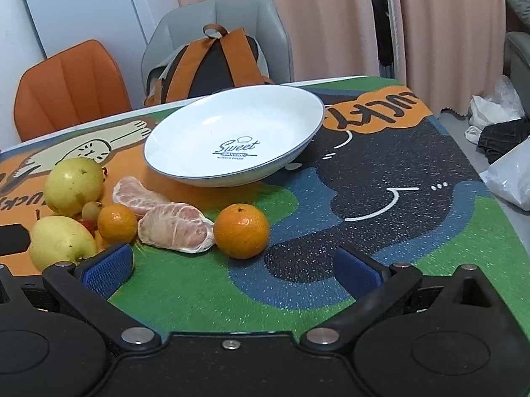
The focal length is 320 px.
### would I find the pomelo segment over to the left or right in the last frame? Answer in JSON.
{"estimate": "left"}

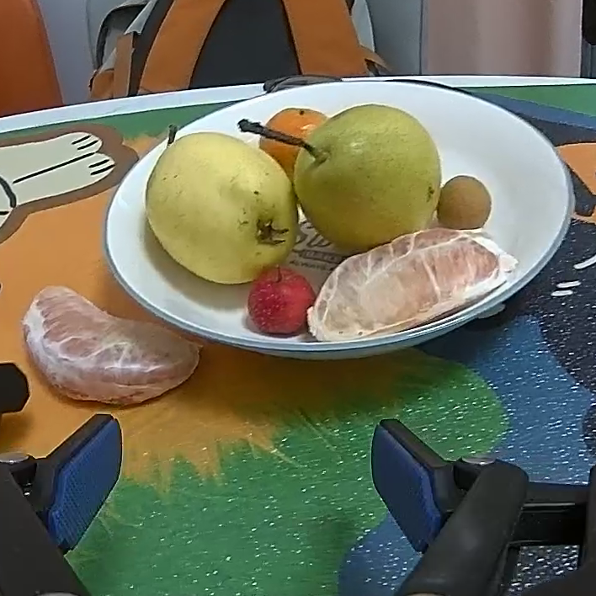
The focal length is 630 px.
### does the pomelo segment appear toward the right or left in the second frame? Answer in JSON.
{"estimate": "right"}

